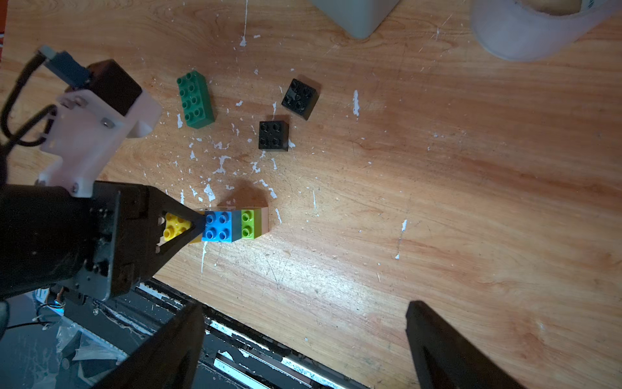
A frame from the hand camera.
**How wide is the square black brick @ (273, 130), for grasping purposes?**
For the square black brick @ (273, 130), the width is 3.6 cm.

